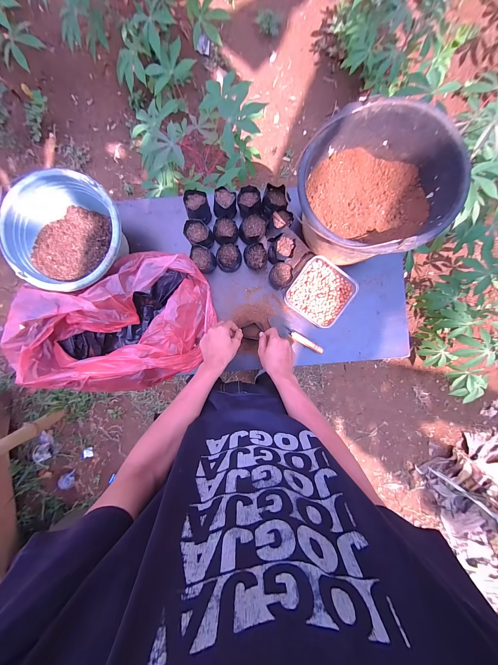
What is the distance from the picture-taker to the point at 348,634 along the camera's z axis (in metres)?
0.17

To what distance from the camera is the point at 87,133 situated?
142.8 centimetres

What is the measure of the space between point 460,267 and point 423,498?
4.637 ft

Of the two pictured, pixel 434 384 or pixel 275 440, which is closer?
pixel 275 440

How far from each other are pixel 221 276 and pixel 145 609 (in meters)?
0.64

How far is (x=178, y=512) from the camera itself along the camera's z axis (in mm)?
251

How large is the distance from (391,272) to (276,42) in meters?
1.66

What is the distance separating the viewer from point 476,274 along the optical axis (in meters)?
1.09

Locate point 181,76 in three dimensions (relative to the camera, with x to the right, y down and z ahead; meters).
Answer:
(-0.328, -1.241, 1.190)

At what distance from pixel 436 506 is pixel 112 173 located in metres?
2.79

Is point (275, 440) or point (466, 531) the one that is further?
point (466, 531)

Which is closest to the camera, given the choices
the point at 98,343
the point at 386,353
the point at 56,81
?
the point at 98,343

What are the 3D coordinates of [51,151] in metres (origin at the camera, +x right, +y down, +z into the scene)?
(-1.155, -1.058, 1.436)

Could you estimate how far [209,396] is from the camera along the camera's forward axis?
0.49m

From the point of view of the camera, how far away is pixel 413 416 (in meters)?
1.53

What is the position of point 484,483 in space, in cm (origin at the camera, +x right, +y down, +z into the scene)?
(147.5, 94.8, 153.8)

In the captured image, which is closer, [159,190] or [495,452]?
[159,190]

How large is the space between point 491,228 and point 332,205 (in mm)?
905

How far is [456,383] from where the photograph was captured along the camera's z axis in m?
1.21

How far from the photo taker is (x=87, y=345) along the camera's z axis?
2.101 feet

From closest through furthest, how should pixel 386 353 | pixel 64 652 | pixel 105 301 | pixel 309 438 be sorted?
1. pixel 64 652
2. pixel 309 438
3. pixel 105 301
4. pixel 386 353

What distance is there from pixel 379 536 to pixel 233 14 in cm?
224.5

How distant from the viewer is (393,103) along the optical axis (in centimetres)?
45.7
